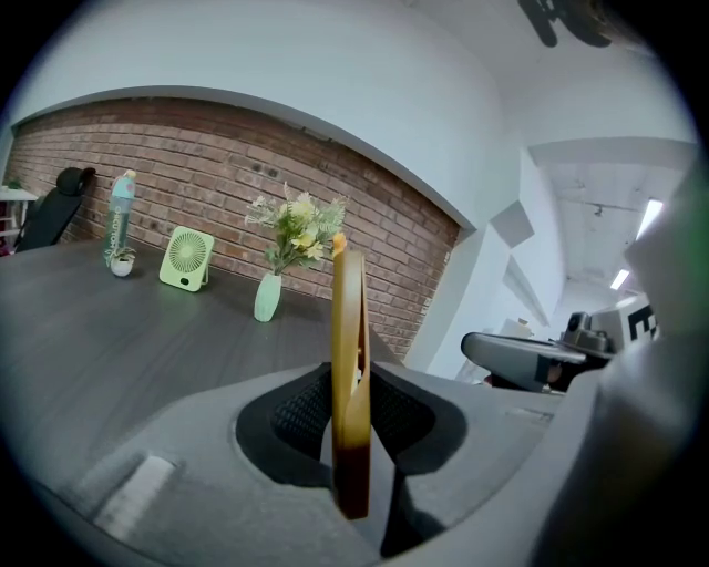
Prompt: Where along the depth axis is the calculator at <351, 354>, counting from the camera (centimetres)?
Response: 9.1 centimetres

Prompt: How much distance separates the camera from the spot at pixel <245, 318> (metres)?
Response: 0.371 metres

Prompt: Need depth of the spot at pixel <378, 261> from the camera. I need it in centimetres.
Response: 82.2 centimetres

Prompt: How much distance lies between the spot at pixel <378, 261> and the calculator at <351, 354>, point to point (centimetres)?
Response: 75.5 centimetres

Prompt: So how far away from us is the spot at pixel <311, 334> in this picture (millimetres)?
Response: 434 millimetres

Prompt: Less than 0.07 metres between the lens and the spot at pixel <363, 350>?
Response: no

